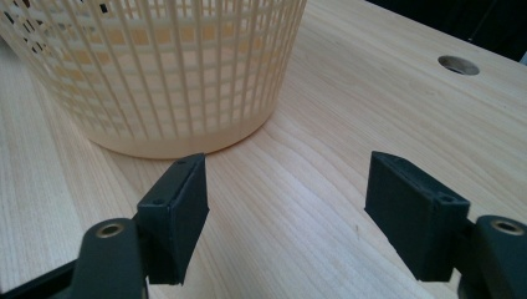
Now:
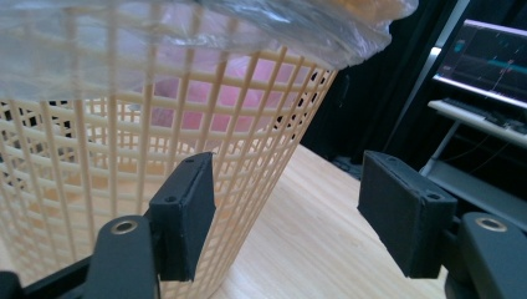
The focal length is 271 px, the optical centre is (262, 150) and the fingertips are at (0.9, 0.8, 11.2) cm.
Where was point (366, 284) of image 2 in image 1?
[441, 130]
